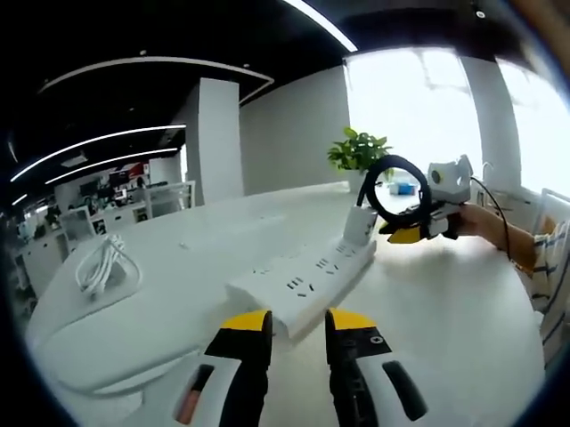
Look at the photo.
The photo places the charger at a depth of 9 inches.
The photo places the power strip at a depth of 7 inches.
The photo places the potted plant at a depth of 34 inches.
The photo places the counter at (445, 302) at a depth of 6 inches.
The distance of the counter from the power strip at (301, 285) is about 6 inches.
